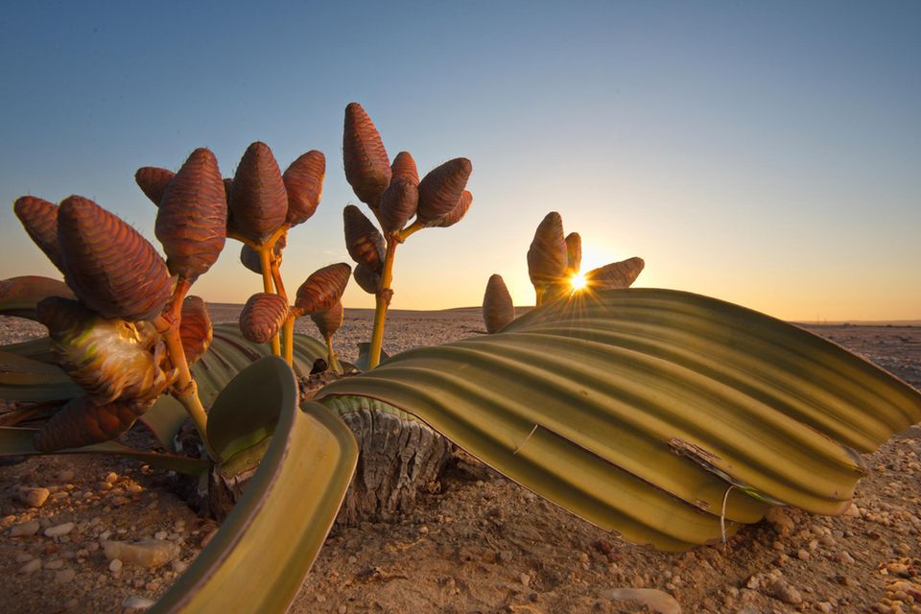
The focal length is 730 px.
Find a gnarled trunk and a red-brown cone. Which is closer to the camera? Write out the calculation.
Gnarled trunk: at (390, 462), depth ≈ 48.4 cm
Red-brown cone: at (193, 216), depth ≈ 34.2 cm
Comparison: 34.2 < 48.4
Answer: red-brown cone
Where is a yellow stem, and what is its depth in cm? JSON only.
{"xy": [185, 381], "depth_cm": 38.2}
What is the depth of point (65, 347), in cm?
31.6
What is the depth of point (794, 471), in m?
0.359
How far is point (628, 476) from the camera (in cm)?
34.1
